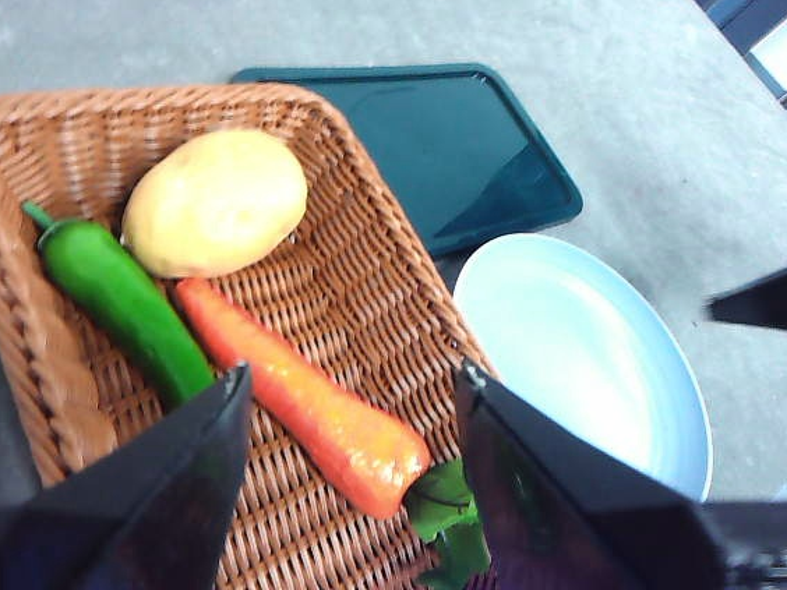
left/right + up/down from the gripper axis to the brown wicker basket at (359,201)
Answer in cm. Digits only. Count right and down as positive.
0.2, 2.0
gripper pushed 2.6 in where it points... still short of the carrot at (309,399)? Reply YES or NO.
YES
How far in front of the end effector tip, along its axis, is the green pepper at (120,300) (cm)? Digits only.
12.7
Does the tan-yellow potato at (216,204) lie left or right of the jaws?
left
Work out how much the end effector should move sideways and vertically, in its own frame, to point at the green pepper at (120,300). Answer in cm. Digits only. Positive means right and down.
-9.8, 3.8
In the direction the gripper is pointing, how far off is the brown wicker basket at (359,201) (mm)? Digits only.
216
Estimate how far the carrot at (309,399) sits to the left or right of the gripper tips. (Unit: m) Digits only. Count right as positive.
-0.020
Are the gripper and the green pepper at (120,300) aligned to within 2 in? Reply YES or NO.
NO
